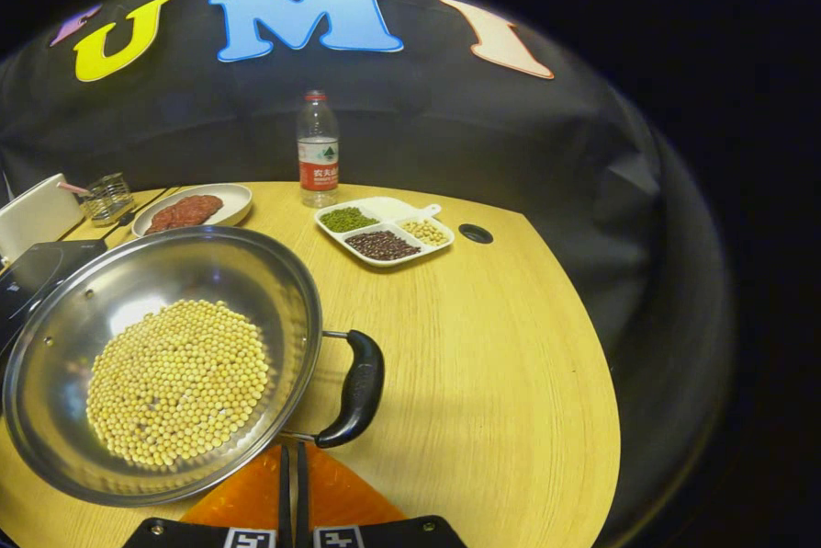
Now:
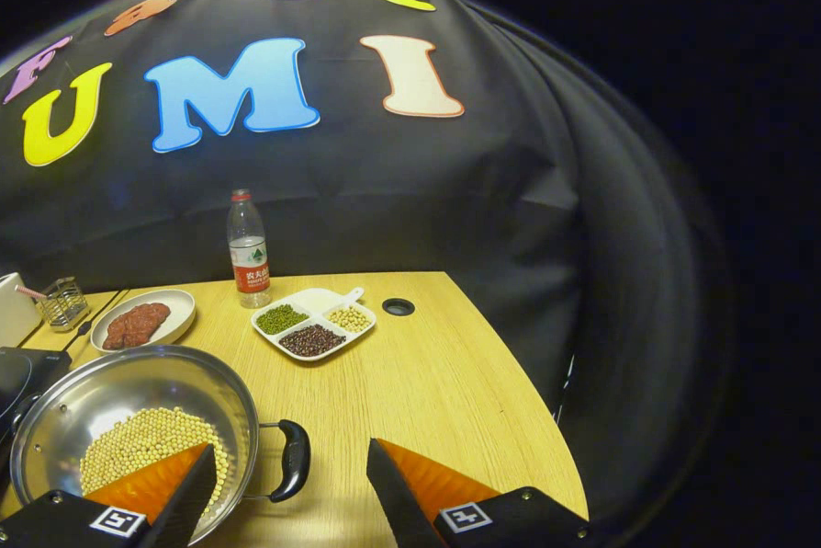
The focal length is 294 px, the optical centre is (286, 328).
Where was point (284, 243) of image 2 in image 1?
[356, 153]
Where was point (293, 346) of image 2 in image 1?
[361, 247]
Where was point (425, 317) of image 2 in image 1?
[504, 250]
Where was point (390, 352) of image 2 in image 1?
[467, 276]
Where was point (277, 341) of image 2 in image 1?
[343, 240]
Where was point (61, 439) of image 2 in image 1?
[77, 330]
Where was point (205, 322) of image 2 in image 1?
[260, 216]
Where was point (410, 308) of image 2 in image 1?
[488, 238]
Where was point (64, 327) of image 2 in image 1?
[105, 221]
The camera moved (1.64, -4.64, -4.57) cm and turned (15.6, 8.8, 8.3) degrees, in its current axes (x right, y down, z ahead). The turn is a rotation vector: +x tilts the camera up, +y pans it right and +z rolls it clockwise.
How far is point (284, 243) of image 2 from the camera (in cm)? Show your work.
Same point in image 1: (356, 153)
Lens distortion: too large to triangulate
Depth: about 58.3 cm
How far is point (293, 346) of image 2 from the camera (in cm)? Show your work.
Same point in image 1: (361, 247)
Lens distortion: too large to triangulate
Depth: about 39.5 cm
